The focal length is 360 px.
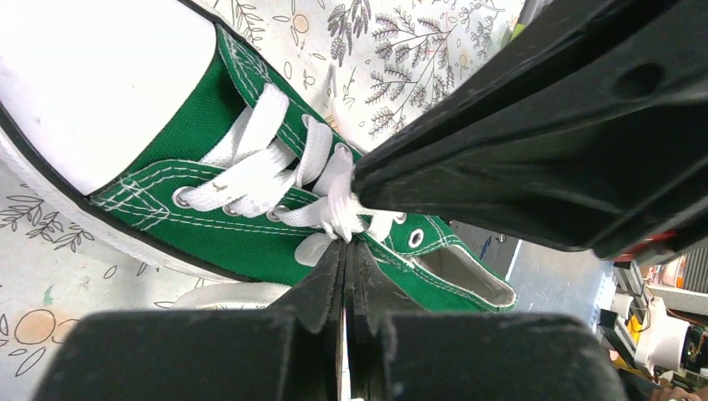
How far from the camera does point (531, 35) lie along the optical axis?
3.87 inches

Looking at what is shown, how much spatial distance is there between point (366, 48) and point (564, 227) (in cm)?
15.4

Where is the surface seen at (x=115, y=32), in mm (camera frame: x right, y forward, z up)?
(-68, 100, 49)

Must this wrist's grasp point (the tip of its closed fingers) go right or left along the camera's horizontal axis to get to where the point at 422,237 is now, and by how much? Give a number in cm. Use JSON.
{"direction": "right", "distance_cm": 3.3}

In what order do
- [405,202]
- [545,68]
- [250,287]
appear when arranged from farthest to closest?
[250,287]
[405,202]
[545,68]

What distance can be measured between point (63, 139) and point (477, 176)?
0.394ft

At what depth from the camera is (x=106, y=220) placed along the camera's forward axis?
117 millimetres

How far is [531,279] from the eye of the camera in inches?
16.14

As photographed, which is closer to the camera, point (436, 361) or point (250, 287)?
point (436, 361)

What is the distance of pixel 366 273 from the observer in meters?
0.103

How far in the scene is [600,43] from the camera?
0.093m

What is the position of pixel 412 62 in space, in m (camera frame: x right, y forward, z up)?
(0.039, 0.244, 0.097)

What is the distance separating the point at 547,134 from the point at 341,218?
0.232 feet

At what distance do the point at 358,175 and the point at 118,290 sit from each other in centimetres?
11.1

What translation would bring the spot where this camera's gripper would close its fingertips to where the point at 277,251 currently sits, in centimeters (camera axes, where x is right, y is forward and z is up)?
(-3.1, 0.2, -0.1)

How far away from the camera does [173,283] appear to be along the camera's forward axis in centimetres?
15.9

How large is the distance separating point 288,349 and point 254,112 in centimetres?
9.9

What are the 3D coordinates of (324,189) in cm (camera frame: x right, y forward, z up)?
(-1.2, 13.4, 0.6)

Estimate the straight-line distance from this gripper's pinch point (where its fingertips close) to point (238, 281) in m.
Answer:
0.051

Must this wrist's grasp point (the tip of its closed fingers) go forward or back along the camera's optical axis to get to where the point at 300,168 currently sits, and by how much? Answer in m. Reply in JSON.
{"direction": "back", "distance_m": 0.023}

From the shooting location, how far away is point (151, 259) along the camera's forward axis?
0.140 meters

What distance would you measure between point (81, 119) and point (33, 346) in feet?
0.299

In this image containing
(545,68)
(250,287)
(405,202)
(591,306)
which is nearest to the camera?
(545,68)

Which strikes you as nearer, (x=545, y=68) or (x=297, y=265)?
(x=545, y=68)

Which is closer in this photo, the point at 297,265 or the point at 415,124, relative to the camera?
the point at 415,124

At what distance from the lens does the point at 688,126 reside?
0.084 meters

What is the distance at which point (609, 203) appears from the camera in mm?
105
